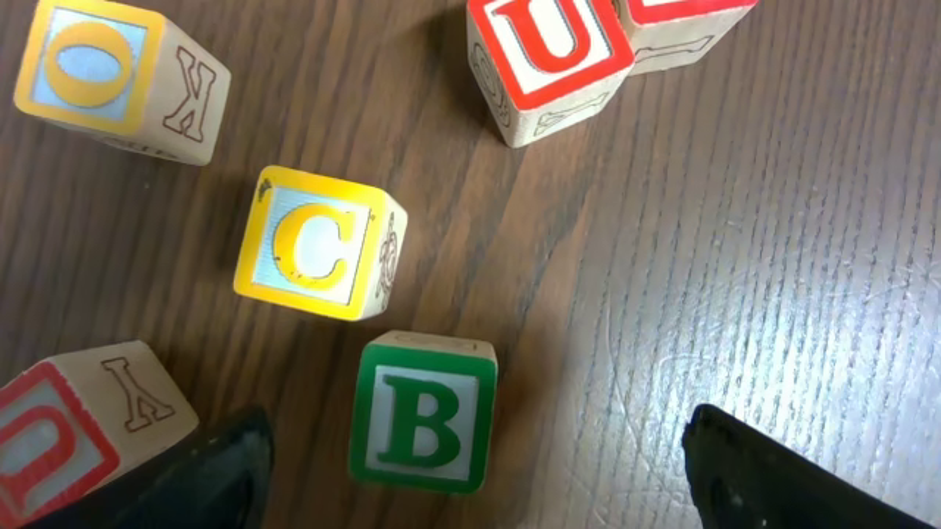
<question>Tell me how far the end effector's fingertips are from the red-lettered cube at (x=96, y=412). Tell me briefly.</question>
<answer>About 85 mm from the red-lettered cube at (x=96, y=412).</answer>
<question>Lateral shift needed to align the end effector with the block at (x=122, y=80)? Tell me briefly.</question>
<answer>It comes to 80 mm to the left.</answer>
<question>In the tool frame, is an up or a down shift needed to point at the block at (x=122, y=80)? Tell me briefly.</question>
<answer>Move the gripper up.</answer>
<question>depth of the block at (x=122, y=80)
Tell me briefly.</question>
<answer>It's roughly 108 mm from the lens.</answer>
